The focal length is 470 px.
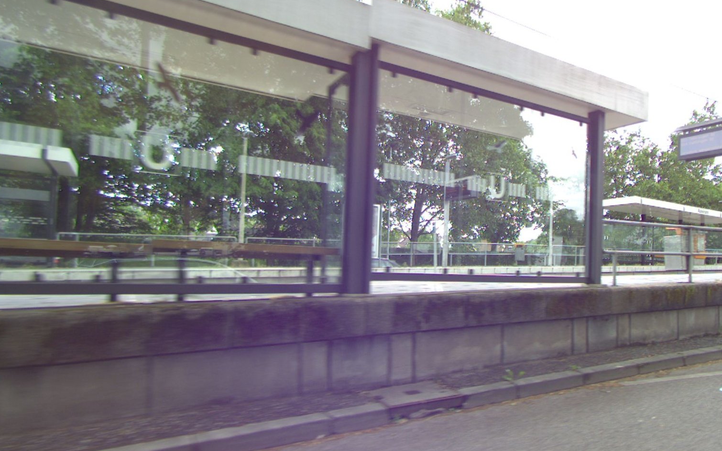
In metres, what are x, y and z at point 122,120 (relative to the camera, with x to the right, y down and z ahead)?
(-9.64, -4.10, 20.15)

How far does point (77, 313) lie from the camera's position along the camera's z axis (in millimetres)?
3404

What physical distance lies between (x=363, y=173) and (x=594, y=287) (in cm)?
345

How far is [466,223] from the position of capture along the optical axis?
35085 mm

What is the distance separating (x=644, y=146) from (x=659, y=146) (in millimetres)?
5572

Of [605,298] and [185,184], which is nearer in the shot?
[605,298]

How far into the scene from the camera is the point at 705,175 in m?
43.5

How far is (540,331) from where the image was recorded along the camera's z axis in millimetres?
5522

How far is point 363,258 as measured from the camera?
4.59m

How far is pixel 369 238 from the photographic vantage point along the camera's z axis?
461 centimetres

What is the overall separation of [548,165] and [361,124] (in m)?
50.5

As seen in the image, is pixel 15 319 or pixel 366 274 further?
pixel 366 274

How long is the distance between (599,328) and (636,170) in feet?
132

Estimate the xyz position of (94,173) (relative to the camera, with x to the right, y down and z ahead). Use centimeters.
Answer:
(-199, -37, 373)

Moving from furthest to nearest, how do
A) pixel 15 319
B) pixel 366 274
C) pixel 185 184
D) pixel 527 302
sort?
pixel 185 184
pixel 527 302
pixel 366 274
pixel 15 319

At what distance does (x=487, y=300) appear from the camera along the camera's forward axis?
5.05 m

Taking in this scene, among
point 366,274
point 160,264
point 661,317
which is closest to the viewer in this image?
point 366,274

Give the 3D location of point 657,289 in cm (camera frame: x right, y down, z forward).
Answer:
(433, 89, 652)

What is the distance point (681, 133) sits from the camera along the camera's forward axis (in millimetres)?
10100

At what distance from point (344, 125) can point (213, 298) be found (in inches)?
76.8

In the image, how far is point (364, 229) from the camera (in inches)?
184

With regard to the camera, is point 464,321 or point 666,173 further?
point 666,173

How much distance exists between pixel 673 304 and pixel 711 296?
1.13 metres
